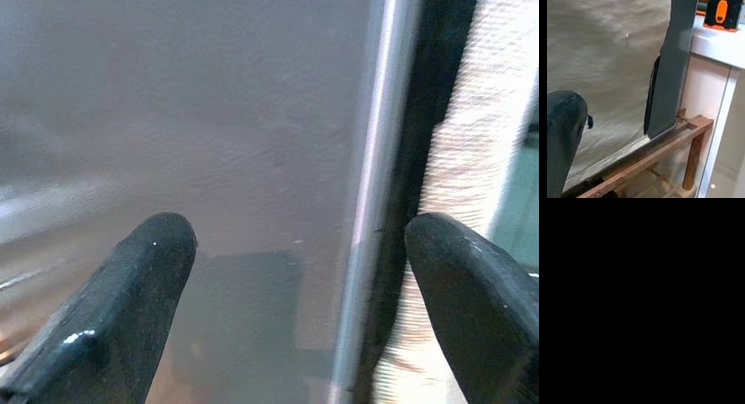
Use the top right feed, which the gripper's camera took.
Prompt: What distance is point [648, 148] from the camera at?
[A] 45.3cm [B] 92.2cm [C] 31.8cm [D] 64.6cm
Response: A

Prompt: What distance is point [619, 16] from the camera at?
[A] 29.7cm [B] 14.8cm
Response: A

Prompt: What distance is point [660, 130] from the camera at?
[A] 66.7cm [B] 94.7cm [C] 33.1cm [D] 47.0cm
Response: D

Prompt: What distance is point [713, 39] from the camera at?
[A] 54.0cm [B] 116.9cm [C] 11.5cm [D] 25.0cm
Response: A

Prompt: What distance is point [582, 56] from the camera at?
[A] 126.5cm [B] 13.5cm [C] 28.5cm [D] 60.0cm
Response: C

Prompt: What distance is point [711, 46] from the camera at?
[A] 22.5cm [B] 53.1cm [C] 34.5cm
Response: B

